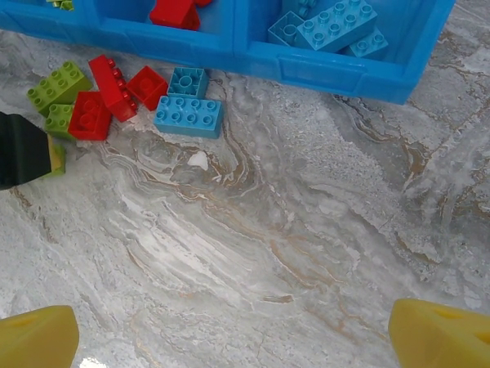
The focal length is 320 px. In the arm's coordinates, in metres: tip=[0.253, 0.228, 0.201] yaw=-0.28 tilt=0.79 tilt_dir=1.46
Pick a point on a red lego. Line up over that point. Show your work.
Red lego: at (118, 101)
Going straight down, the gripper lands at: (270, 310)
Error right in the image ≈ -0.135 m
Error up in the image ≈ 0.196 m
Image right, in the arm's axes = (cos(yaw), sin(yaw)) = (cos(-0.28), sin(-0.28)) = (0.961, -0.276)
Image up, in the arm's axes = (-sin(yaw), cos(yaw)) = (0.276, 0.961)
Move = error right × image right + error up × image up = -0.135 × (0.961, -0.276) + 0.196 × (0.276, 0.961) = (-0.076, 0.226) m
Target = tip + move = (0.253, 0.228) + (-0.076, 0.226) = (0.177, 0.454) m
Length of the move = √((-0.076)² + 0.226²) = 0.238 m
Lined up before the move (within 0.02 m)? 0.238 ≥ 0.02, so no
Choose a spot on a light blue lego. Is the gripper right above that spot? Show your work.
Light blue lego: at (189, 82)
Going straight down, the gripper lands at: (270, 310)
Error right in the image ≈ -0.067 m
Error up in the image ≈ 0.219 m
Image right, in the arm's axes = (cos(yaw), sin(yaw)) = (cos(-0.28), sin(-0.28)) = (0.961, -0.276)
Image up, in the arm's axes = (-sin(yaw), cos(yaw)) = (0.276, 0.961)
Move = error right × image right + error up × image up = -0.067 × (0.961, -0.276) + 0.219 × (0.276, 0.961) = (-0.004, 0.229) m
Target = tip + move = (0.253, 0.228) + (-0.004, 0.229) = (0.249, 0.457) m
Length of the move = √((-0.004)² + 0.229²) = 0.229 m
Lined up (within 0.02 m)? 0.229 ≥ 0.02, so no
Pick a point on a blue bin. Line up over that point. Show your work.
Blue bin: at (229, 42)
Going straight down, the gripper lands at: (270, 310)
Error right in the image ≈ -0.018 m
Error up in the image ≈ 0.218 m
Image right, in the arm's axes = (cos(yaw), sin(yaw)) = (cos(-0.28), sin(-0.28)) = (0.961, -0.276)
Image up, in the arm's axes = (-sin(yaw), cos(yaw)) = (0.276, 0.961)
Move = error right × image right + error up × image up = -0.018 × (0.961, -0.276) + 0.218 × (0.276, 0.961) = (0.043, 0.214) m
Target = tip + move = (0.253, 0.228) + (0.043, 0.214) = (0.296, 0.442) m
Length of the move = √(0.043² + 0.214²) = 0.218 m
Lined up before the move (within 0.02 m)? 0.218 ≥ 0.02, so no
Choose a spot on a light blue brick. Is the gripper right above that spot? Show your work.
Light blue brick: at (184, 116)
Going straight down, the gripper lands at: (270, 310)
Error right in the image ≈ -0.071 m
Error up in the image ≈ 0.179 m
Image right, in the arm's axes = (cos(yaw), sin(yaw)) = (cos(-0.28), sin(-0.28)) = (0.961, -0.276)
Image up, in the arm's axes = (-sin(yaw), cos(yaw)) = (0.276, 0.961)
Move = error right × image right + error up × image up = -0.071 × (0.961, -0.276) + 0.179 × (0.276, 0.961) = (-0.019, 0.192) m
Target = tip + move = (0.253, 0.228) + (-0.019, 0.192) = (0.234, 0.420) m
Length of the move = √((-0.019)² + 0.192²) = 0.193 m
Lined up (within 0.02 m)? 0.193 ≥ 0.02, so no
